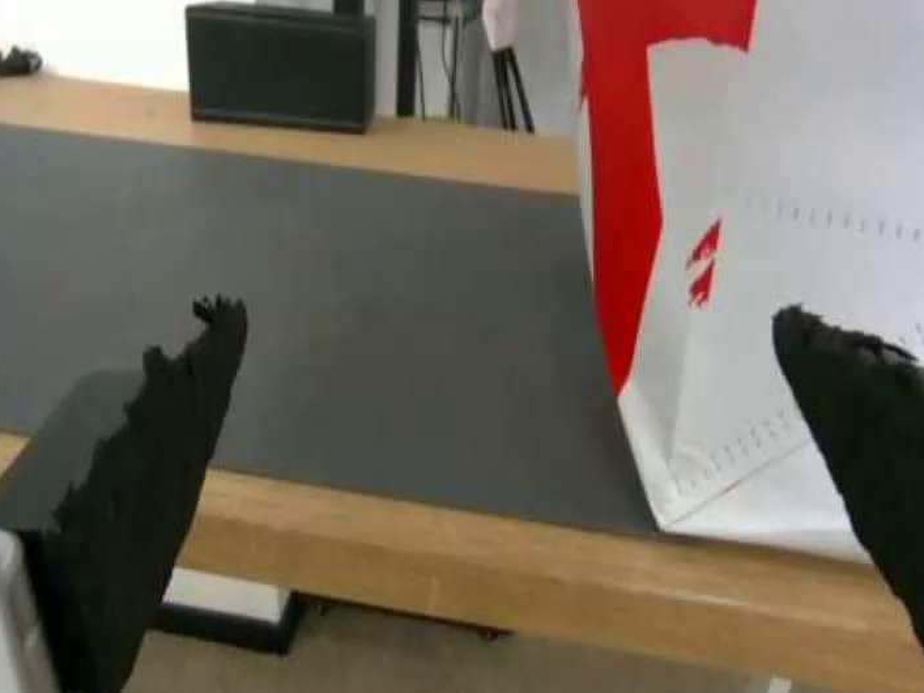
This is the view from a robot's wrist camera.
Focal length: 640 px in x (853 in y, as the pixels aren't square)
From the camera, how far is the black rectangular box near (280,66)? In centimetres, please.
The depth is 72.4 cm.
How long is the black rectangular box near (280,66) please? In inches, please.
8.3 in, roughly.
